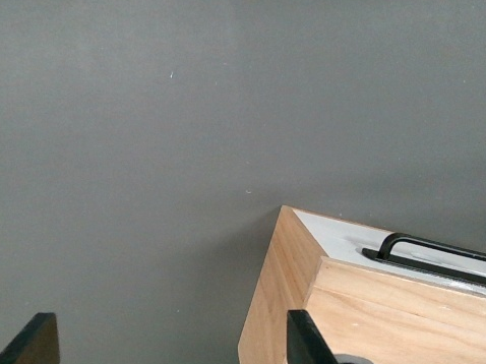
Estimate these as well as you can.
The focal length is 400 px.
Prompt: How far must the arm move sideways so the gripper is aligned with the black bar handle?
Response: 13.3 inches to the right.

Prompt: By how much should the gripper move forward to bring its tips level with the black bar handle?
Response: 11.0 inches.

